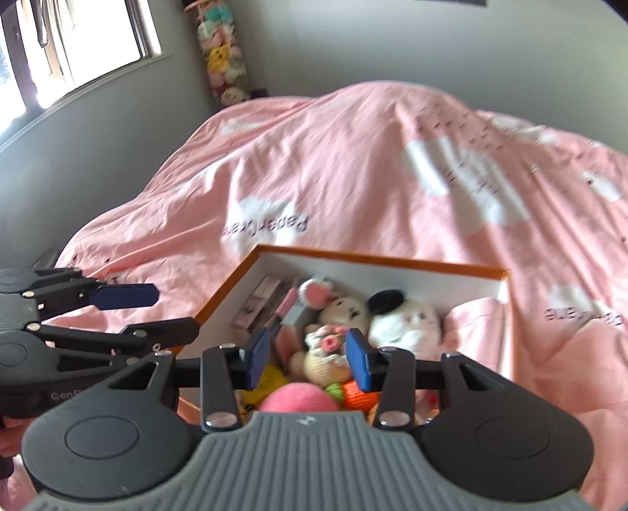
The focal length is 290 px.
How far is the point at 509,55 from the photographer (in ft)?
3.627

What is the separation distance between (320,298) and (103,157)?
1.516m

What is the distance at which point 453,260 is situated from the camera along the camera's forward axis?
0.356m

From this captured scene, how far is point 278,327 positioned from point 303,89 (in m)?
1.991

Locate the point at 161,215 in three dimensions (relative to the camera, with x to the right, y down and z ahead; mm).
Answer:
(-294, -96, 526)

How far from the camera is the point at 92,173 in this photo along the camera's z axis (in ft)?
3.775

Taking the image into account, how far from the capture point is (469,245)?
0.370 meters

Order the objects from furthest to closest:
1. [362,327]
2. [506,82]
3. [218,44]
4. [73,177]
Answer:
[218,44] → [506,82] → [73,177] → [362,327]

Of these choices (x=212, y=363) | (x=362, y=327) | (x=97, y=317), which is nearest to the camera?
(x=212, y=363)

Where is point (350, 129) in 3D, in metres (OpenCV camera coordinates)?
(0.074, -0.246, 0.496)

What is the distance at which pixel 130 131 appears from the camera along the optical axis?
1.303 metres

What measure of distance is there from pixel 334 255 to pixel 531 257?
0.304 m

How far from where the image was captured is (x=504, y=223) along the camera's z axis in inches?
14.88

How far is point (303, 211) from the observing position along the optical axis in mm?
458

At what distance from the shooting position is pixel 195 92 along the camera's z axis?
1.663m

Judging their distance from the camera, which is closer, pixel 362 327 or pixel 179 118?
pixel 362 327

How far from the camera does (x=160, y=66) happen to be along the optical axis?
134.1 cm

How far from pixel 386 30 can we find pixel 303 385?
6.314ft

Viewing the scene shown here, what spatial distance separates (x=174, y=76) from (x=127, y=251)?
1.622m

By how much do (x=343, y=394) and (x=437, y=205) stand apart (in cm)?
30.3

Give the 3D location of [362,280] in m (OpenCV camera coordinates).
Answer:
(0.060, 0.019, 0.333)

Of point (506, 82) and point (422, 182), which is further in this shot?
point (506, 82)

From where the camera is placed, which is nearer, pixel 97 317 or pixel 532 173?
pixel 97 317
